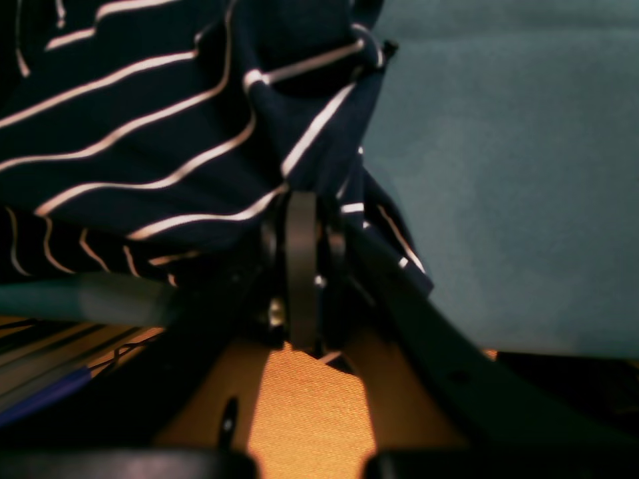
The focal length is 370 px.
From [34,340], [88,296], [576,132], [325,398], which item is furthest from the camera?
[325,398]

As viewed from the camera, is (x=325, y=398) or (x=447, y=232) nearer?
(x=447, y=232)

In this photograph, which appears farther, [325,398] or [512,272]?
[325,398]

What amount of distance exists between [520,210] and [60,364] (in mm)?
495

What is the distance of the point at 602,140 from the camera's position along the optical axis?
0.188 meters

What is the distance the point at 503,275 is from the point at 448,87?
10.4 centimetres

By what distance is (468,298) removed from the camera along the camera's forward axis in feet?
0.657

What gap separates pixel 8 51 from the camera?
20.0 centimetres

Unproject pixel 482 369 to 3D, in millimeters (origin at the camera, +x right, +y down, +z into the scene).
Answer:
(25, 20, 57)

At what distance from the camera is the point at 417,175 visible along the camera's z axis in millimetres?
199

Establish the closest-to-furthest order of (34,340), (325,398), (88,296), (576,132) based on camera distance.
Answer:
(576,132)
(88,296)
(34,340)
(325,398)

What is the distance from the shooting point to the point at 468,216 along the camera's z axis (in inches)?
7.78

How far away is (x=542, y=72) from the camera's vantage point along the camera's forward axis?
0.622ft

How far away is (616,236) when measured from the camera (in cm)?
19.0

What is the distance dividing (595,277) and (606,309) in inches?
0.71

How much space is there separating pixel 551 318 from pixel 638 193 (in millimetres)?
77

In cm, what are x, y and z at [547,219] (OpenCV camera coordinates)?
(12.0, -1.1, 19.3)

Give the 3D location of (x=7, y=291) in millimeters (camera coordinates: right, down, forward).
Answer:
(-214, 35, 244)

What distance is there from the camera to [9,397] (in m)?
0.365

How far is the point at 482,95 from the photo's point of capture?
19.3cm

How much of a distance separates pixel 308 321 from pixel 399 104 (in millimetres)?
146

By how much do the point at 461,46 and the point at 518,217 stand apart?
0.312ft
